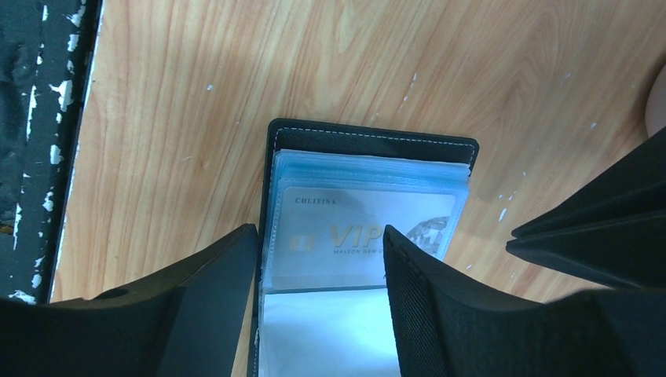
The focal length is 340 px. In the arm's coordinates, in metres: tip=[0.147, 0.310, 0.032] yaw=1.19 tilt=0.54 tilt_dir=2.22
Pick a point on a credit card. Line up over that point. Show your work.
Credit card: at (353, 212)
Where the gripper would land: (313, 225)
Error right in the image: about 0.019 m
Error up in the image: about 0.003 m
Image right, in the arm's axes = (cos(yaw), sin(yaw)) = (cos(1.19), sin(1.19)) = (0.372, 0.928)
Image up, in the arm's axes = (-sin(yaw), cos(yaw)) = (-0.928, 0.372)
Move = error right * image right + error up * image up = 0.019 * (0.372, 0.928) + 0.003 * (-0.928, 0.372) = (0.004, 0.019) m
New position = tip + move = (0.147, 0.310) + (0.004, 0.019) = (0.151, 0.329) m
Length of the move = sqrt(0.004^2 + 0.019^2) = 0.019 m
Lined up before moving (within 0.02 m)? 0.019 < 0.02, so yes
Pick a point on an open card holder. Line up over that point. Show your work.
Open card holder: at (369, 135)
Where the gripper would land: (313, 225)
Error right in the image: about 0.027 m
Error up in the image: about 0.038 m
Image right, in the arm's axes = (cos(yaw), sin(yaw)) = (cos(1.19), sin(1.19)) = (0.372, 0.928)
Image up, in the arm's axes = (-sin(yaw), cos(yaw)) = (-0.928, 0.372)
Move = error right * image right + error up * image up = 0.027 * (0.372, 0.928) + 0.038 * (-0.928, 0.372) = (-0.025, 0.039) m
New position = tip + move = (0.147, 0.310) + (-0.025, 0.039) = (0.122, 0.349) m
Length of the move = sqrt((-0.025)^2 + 0.039^2) = 0.046 m
Lined up before moving (within 0.02 m)? 0.046 >= 0.02, so no
